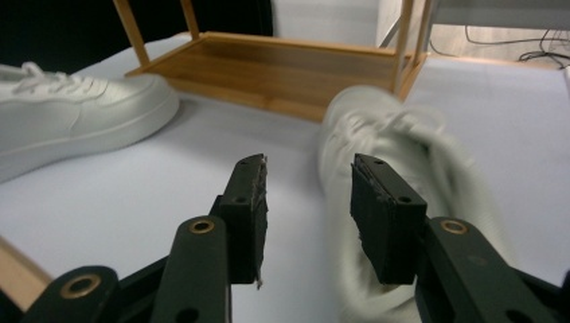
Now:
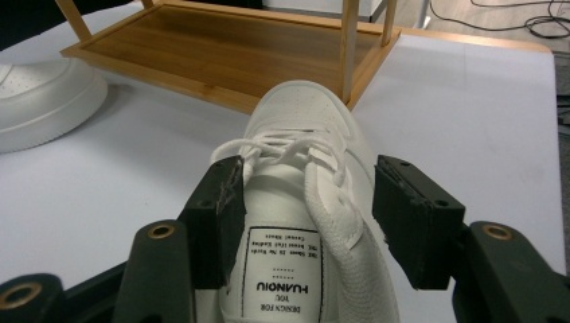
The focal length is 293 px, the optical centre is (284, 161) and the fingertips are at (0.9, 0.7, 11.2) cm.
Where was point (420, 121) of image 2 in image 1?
[458, 123]
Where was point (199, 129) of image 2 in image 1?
[266, 133]
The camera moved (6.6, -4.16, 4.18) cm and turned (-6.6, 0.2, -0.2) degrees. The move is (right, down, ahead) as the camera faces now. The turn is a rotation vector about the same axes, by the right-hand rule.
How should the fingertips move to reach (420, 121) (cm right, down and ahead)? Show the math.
In image 1: (458, 123)
Lens distortion: small
With the camera's turn undone = (458, 123) rotated by (6.6, -0.2, 0.2) degrees = (461, 89)
Parallax in x = 461 - 420 = 41 px
Pixels from centre = 461 - 284 = 177 px
Depth = (focal length * move right - pixels from centre * move ahead) / parallax = (293 * 6.6 - 177 * 4.18) / 41 = (1933.8 - 739.86) / 41 = 1193.94 / 41 = 29.1 cm
Right of the camera = (x - centre x) * depth / focal length = (420 - 284) * 29.1 / 293 = 13.5 cm
Down from the camera = (y - centre y) * depth / focal length = (121 - 161) * 29.1 / 293 = -4.0 cm
From the fingertips = (right, down, depth) - fingertips = (13.5, -4.0, 29.1) - (0.9, 0.7, 11.2) = (12.6, -4.7, 17.9) cm
Between the fingers? no
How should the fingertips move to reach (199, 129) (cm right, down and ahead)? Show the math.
In image 1: (266, 133)
Lens distortion: small
With the camera's turn undone = (266, 133) rotated by (6.6, -0.2, 0.2) degrees = (265, 98)
Parallax in x = 265 - 199 = 66 px
Pixels from centre = 265 - 284 = -19 px
Depth = (focal length * move right - pixels from centre * move ahead) / parallax = (293 * 6.6 - (-19) * 4.18) / 66 = (1933.8 - (-79.42)) / 66 = 2013.22 / 66 = 30.5 cm
Right of the camera = (x - centre x) * depth / focal length = (199 - 284) * 30.5 / 293 = -8.8 cm
Down from the camera = (y - centre y) * depth / focal length = (129 - 161) * 30.5 / 293 = -3.3 cm
From the fingertips = (right, down, depth) - fingertips = (-8.8, -3.3, 30.5) - (0.9, 0.7, 11.2) = (-9.7, -4.0, 19.3) cm
Between the fingers? no
